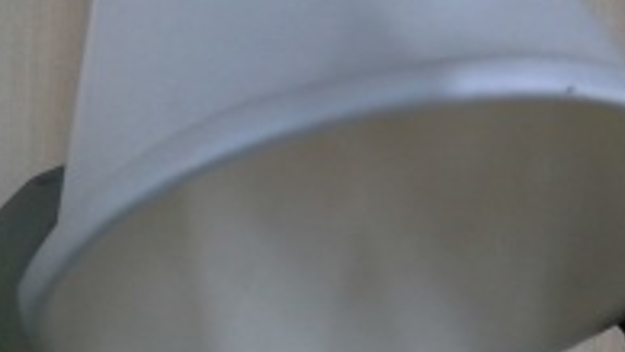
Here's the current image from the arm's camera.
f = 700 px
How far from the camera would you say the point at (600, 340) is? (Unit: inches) 7.9 inches
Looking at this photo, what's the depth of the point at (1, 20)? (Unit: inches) 6.6 inches
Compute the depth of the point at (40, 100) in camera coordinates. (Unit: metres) 0.173 metres
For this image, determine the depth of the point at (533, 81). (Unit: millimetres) 51 millimetres
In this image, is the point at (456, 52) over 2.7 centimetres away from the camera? Yes
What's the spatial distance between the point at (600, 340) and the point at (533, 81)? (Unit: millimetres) 172 millimetres
